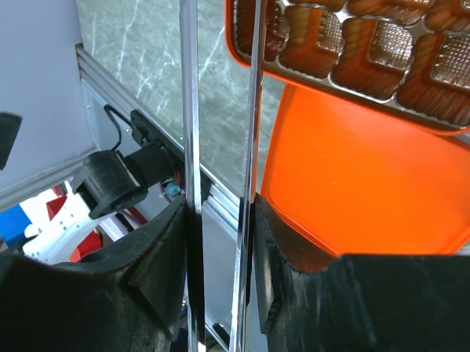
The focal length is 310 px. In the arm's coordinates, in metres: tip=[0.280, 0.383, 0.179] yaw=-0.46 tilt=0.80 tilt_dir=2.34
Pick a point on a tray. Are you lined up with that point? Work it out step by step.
Tray: pixel (362, 181)
Where the gripper would land if it went straight down: (370, 99)
Offset right in the picture ≈ 0.013 m (as if seen from straight overhead; perspective puts the point's pixel left of the landing spot)
Offset up in the picture ≈ -0.077 m
Picture right, in the arm's axes = (cos(yaw), sin(yaw)) = (cos(-0.46), sin(-0.46)) = (0.896, -0.444)
Picture up, in the arm's axes = (-sin(yaw), cos(yaw)) = (0.444, 0.896)
Move = offset right × picture right + offset up × picture up = 0.013 × (0.896, -0.444) + (-0.077) × (0.444, 0.896) = (-0.023, -0.075) m
Target = tip + move = (0.280, 0.383) + (-0.023, -0.075) = (0.257, 0.308) m
Distance to move = √((-0.023)² + (-0.075)²) = 0.078 m
Lined up (within 0.02 m)? 0.078 ≥ 0.02, so no
